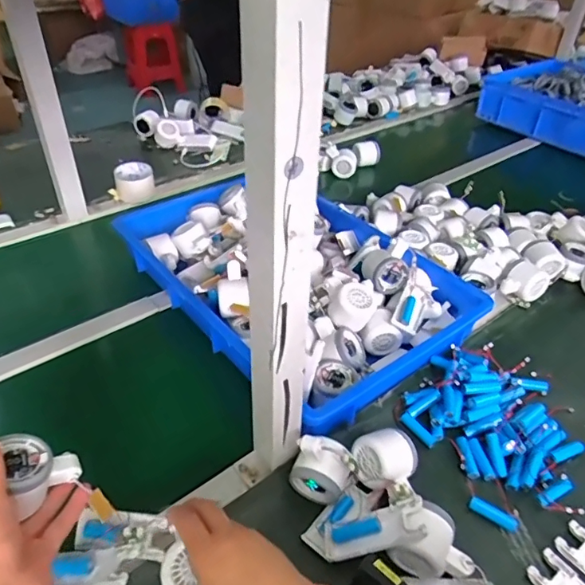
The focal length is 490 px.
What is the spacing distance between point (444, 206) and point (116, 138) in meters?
0.95

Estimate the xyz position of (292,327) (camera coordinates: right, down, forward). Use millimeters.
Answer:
(0, 31, 442)

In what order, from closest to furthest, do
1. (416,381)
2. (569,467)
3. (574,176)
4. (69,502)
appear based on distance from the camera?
(69,502) < (569,467) < (416,381) < (574,176)

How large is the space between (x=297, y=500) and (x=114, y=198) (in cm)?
82.1

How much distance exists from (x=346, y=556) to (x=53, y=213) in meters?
0.91

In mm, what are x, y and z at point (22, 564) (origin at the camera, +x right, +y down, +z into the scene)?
(-196, 198, 357)

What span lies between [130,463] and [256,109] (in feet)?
3.94

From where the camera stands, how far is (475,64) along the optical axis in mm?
2014

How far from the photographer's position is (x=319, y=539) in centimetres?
51.5

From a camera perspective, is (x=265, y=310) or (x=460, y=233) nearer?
(x=265, y=310)

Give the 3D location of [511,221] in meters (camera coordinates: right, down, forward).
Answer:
(0.434, -0.140, 0.974)

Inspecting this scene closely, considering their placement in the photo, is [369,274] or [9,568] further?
[369,274]

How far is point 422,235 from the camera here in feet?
3.05

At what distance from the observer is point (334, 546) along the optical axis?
0.50 meters

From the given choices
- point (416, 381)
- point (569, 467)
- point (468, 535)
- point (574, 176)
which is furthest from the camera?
point (574, 176)

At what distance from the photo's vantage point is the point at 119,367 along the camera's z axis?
52.00 inches

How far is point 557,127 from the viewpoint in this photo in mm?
1397

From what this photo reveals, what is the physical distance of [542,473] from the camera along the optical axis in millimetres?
582

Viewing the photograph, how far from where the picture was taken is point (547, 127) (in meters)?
1.42

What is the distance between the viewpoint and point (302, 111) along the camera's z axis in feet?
1.06

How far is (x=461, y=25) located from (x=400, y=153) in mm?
1104

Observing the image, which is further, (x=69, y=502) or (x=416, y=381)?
(x=416, y=381)

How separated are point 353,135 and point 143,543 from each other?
1.25m
